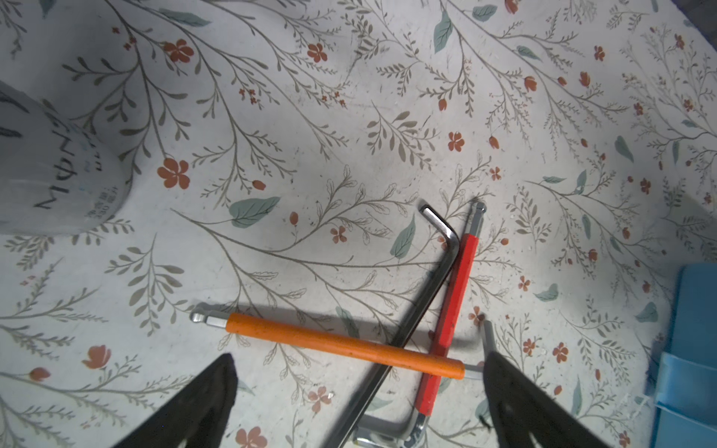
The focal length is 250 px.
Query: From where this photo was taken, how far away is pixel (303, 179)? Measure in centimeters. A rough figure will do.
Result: 18 cm
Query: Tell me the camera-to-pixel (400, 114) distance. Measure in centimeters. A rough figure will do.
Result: 20 cm
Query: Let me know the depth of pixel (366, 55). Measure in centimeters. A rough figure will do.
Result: 20 cm
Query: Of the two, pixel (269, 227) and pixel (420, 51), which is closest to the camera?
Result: pixel (269, 227)
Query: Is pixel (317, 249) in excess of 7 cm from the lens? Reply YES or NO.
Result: YES
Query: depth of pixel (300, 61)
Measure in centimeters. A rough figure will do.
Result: 18 cm
